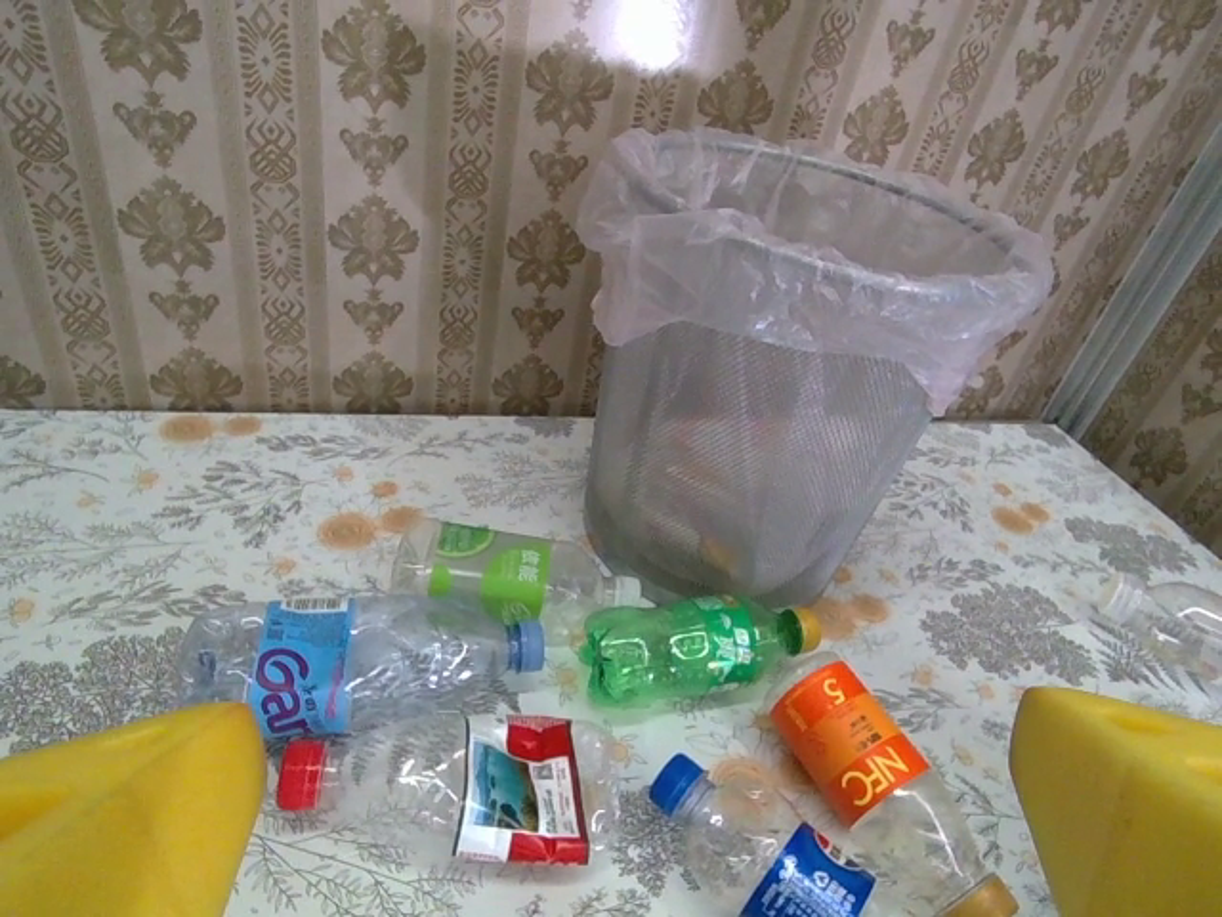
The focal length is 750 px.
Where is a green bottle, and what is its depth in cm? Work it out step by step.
Location: (694, 648)
Endpoints: (695, 598), (706, 693)
Size in the image = √((706 - 695)² + (693 - 598)²) = 96 px
Actual size ≈ 5.8 cm
Distance from the camera = focal length · actual size / size in the image = 750 · 5.8 / 96 = 45.3 cm
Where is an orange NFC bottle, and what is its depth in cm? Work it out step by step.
Location: (909, 835)
Endpoints: (846, 824), (934, 770)
Size in the image = √((934 - 846)² + (824 - 770)²) = 103 px
Actual size ≈ 5.7 cm
Distance from the camera = focal length · actual size / size in the image = 750 · 5.7 / 103 = 41.5 cm
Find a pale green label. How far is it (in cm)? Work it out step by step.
Location: (499, 568)
Endpoints: (438, 563), (545, 585)
Size in the image = √((545 - 438)² + (585 - 563)²) = 109 px
Actual size ≈ 6.8 cm
Distance from the camera = focal length · actual size / size in the image = 750 · 6.8 / 109 = 46.8 cm
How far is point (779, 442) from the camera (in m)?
0.434
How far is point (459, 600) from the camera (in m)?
0.461
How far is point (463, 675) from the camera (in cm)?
43.7
